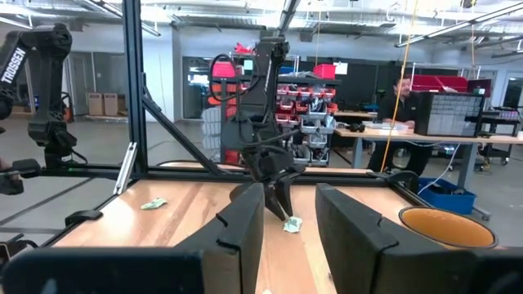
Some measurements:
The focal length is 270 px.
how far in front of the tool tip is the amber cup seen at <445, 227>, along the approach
about 0.22 m
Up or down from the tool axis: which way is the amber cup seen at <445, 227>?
down
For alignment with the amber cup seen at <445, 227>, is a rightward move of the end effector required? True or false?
true
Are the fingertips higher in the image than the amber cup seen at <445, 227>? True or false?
true
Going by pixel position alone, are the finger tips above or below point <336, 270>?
above
